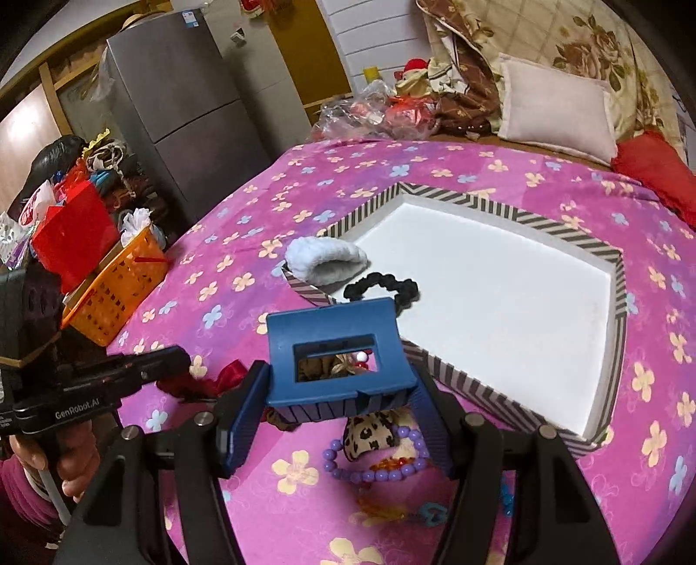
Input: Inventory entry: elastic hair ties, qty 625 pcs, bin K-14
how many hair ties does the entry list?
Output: The entry lists 625 pcs.
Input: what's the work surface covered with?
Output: It's covered with a pinkish-purple cloth printed with yellow and blue flowers.
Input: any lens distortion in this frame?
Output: Yes, it looks like a wide-angle shot, with curved dark edges at the corners.
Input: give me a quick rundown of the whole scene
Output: A gripper is over a bed-like surface with a flowery cover, near some beaded bracelets and other small accessories. A shallow white tray with a striped rim sits beside them, with a fluffy band and a dark scrunchie at its edge. Behind are a tall fridge, a pillow, and a basket piled with stuff, and a hand holds another gripper at the left.
Input: please estimate depth for the orange basket near [113, 291]
Answer in centimetres.
Output: About 41.5 cm
